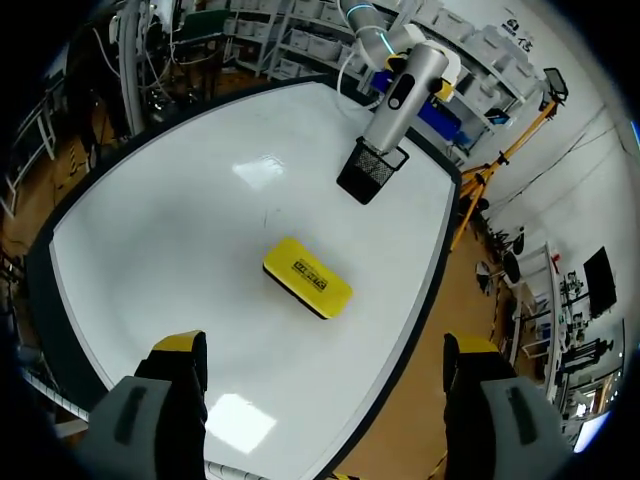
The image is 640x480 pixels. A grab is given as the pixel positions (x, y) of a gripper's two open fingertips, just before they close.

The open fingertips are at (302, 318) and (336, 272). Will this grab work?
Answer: Yes

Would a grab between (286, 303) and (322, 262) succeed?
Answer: Yes

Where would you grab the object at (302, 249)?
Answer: [[285, 305], [310, 248]]

